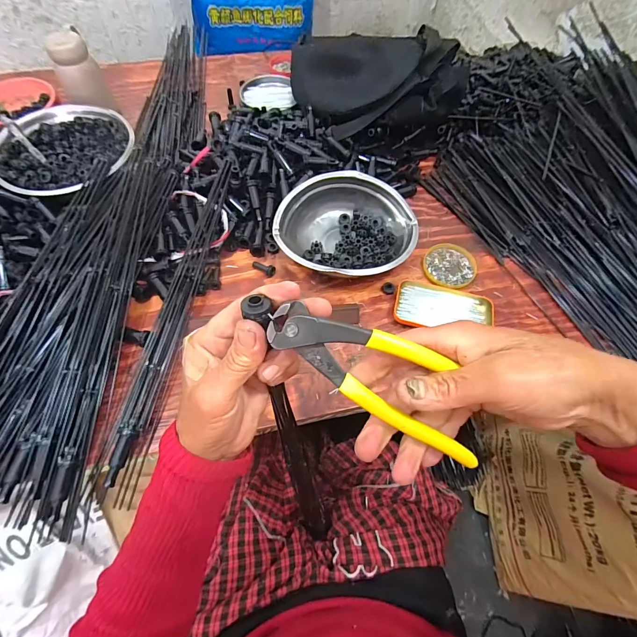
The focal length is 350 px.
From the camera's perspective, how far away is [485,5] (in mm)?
1196

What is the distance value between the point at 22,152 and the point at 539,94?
99.1cm

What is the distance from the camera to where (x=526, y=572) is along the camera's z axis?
94.5 centimetres

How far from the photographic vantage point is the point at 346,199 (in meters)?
0.603

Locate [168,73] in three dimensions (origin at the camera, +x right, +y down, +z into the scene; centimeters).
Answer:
(-35.9, -58.7, 83.8)

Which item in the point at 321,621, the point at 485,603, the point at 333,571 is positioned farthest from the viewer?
the point at 485,603

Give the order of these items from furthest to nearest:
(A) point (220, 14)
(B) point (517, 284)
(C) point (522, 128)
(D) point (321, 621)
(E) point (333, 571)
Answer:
(A) point (220, 14)
(C) point (522, 128)
(B) point (517, 284)
(E) point (333, 571)
(D) point (321, 621)

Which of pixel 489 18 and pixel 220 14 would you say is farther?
pixel 220 14

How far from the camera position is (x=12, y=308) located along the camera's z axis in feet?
1.563

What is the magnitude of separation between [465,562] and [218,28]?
6.831 feet

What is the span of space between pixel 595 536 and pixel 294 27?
1.912 meters

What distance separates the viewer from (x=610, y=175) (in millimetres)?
589

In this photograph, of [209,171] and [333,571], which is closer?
[333,571]

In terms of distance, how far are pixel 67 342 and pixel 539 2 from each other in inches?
56.13

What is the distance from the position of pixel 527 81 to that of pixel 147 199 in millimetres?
842

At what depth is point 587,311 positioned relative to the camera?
21.80 inches

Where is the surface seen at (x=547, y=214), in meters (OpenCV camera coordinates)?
(0.397, -0.179, 0.606)

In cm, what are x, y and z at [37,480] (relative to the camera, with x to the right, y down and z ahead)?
(-31.9, 18.4, 39.8)

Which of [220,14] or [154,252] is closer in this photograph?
[154,252]

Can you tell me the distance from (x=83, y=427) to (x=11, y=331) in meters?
0.168

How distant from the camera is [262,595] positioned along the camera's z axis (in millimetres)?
456

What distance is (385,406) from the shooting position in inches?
8.94

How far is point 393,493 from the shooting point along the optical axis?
22.68 inches
